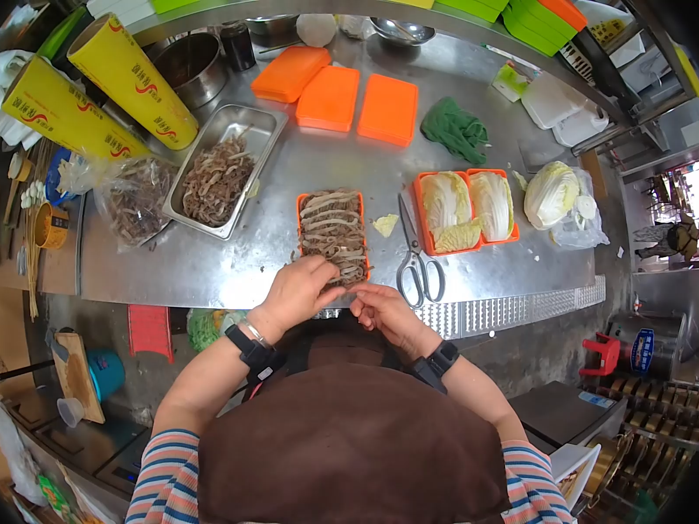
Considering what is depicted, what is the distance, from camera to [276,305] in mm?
376

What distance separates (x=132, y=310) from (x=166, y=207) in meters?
0.81

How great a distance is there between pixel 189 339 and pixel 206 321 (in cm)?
13.9

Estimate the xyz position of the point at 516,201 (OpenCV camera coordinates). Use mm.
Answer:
(424, -152, 575)

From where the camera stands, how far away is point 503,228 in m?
0.50

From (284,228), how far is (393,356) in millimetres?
298

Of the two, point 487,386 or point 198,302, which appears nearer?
point 487,386

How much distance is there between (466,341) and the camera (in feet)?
4.51

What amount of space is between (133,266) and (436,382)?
605 millimetres

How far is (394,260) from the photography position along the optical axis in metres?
0.51

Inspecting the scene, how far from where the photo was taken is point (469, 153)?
0.52 meters

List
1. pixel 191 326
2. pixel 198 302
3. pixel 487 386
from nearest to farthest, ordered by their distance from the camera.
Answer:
1. pixel 487 386
2. pixel 198 302
3. pixel 191 326

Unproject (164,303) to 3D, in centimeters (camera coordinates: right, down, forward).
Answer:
(-37.7, 8.6, 45.3)

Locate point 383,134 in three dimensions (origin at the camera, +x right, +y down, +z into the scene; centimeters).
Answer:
(7.1, -26.1, 50.5)

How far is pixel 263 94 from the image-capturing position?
45.4cm

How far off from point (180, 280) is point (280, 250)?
0.22 m

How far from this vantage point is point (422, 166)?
53.4 centimetres

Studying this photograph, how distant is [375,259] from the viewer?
511mm

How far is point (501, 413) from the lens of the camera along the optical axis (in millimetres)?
285

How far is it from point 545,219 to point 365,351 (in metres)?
0.50

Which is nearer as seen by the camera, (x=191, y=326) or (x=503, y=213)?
(x=503, y=213)

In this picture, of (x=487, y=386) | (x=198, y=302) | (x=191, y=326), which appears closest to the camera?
(x=487, y=386)

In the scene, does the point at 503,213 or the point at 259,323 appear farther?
the point at 503,213
